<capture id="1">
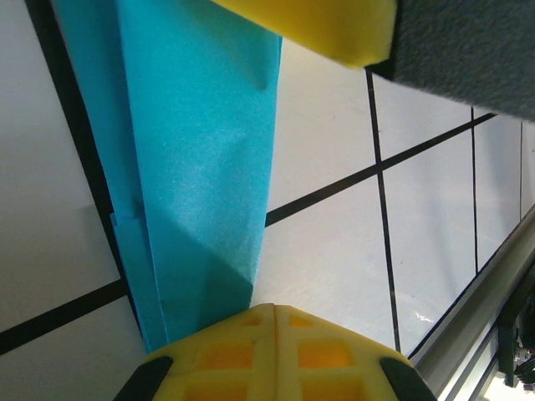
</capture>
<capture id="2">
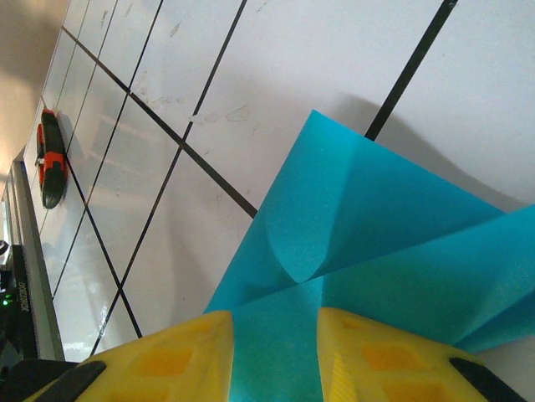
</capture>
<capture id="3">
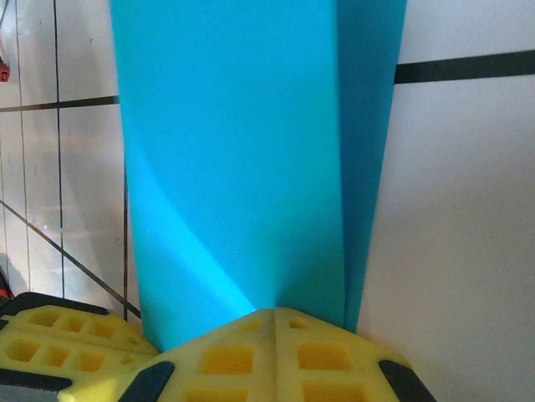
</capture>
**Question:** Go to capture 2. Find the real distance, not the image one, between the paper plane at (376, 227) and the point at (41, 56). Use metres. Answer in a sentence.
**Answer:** I'd say 0.60 meters.

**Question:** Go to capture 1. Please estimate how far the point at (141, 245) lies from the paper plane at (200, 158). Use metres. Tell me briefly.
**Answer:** Approximately 0.02 meters.

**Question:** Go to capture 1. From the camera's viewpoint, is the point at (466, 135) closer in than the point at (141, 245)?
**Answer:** No.

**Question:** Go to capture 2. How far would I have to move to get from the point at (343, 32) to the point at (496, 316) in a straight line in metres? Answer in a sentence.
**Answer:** That's roughly 0.10 meters.

